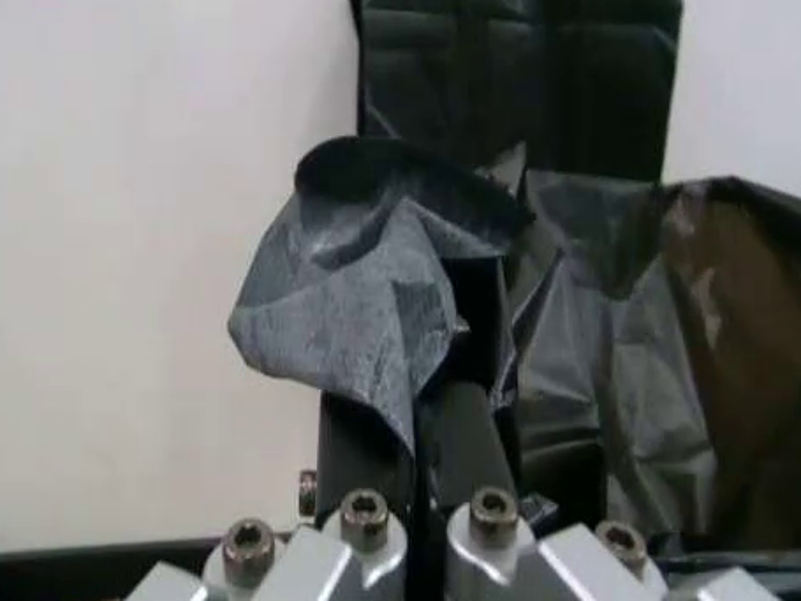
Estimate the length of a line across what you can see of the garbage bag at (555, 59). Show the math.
Physical size ≈ 30.0 cm
Endpoints: (360, 59), (675, 59)
Size in the image = 675 − 360 = 315 px
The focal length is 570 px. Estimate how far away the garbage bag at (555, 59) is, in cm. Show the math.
Depth = focal length × physical size / size in the image = 570 × 30.0 / 315 = 54.3 cm
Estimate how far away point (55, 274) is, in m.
0.562
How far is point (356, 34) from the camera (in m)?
0.547
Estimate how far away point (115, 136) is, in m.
0.541
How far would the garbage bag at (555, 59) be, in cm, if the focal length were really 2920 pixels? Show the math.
Depth = focal length × physical size / size in the image = 2920 × 30.0 / 315 = 278.1 cm
